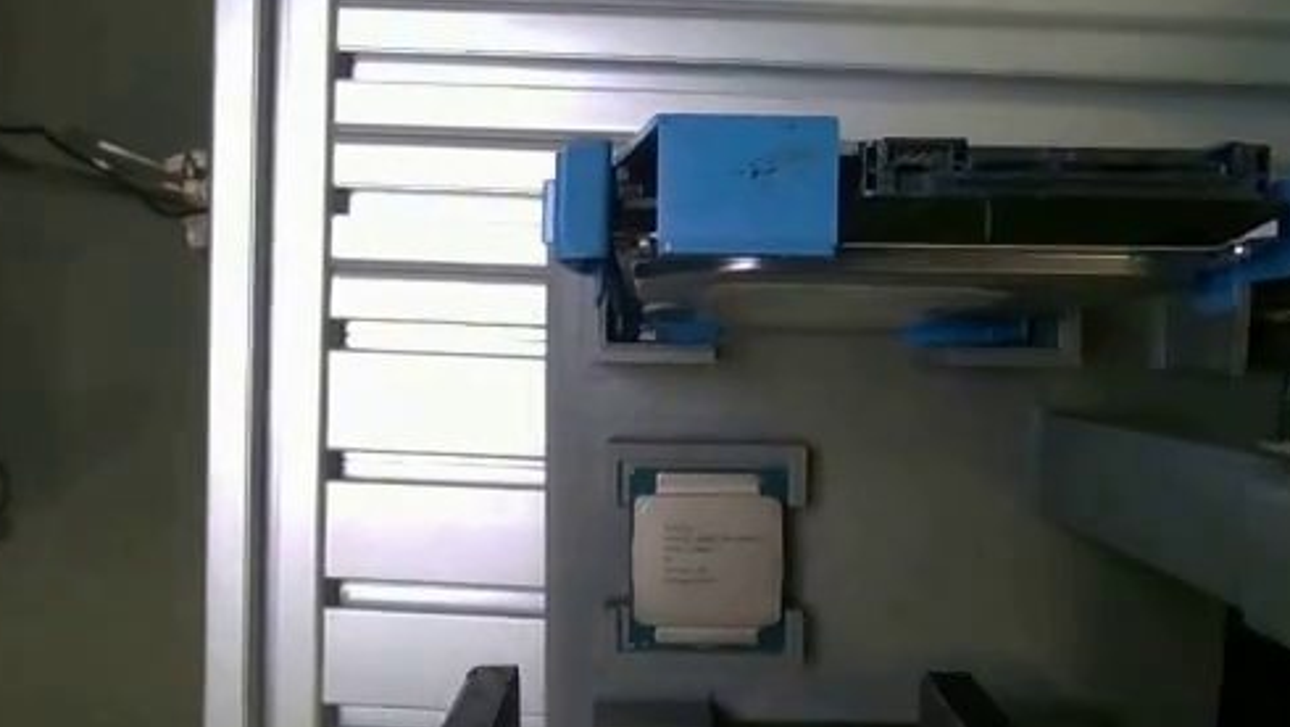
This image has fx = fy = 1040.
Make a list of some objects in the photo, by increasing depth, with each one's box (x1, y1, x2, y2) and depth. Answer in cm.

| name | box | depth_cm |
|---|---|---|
| gray plastic block | [911, 311, 1085, 369] | 26.2 |
| gray plastic block | [598, 340, 719, 366] | 27.5 |

